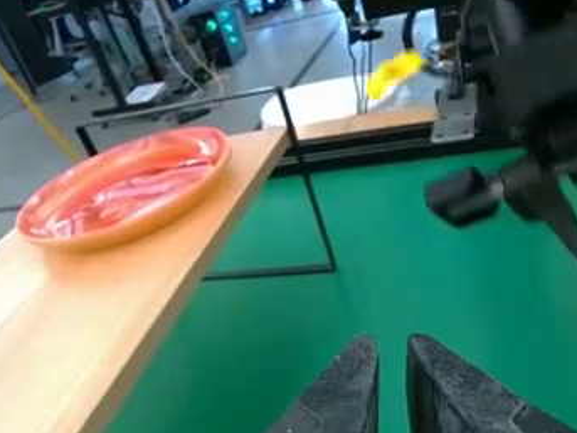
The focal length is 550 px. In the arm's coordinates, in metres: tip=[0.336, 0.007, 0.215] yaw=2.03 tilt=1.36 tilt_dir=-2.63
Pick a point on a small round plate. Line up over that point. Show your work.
Small round plate: pixel (132, 186)
Where the gripper would land: below the image
Offset right in the image: about -0.185 m
Offset up in the image: about 0.294 m
Image right, in the arm's axes = (cos(yaw), sin(yaw)) = (cos(2.03), sin(2.03)) = (-0.443, 0.896)
Image up, in the arm's axes = (-sin(yaw), cos(yaw)) = (-0.896, -0.443)
Move = offset right * image right + offset up * image up = -0.185 * (-0.443, 0.896) + 0.294 * (-0.896, -0.443) = (-0.181, -0.296) m
Target = tip + move = (0.336, 0.007) + (-0.181, -0.296) = (0.155, -0.289) m
Distance to move = sqrt((-0.181)^2 + (-0.296)^2) = 0.347 m
Lined up already (within 0.02 m)? 0.347 >= 0.02, so no
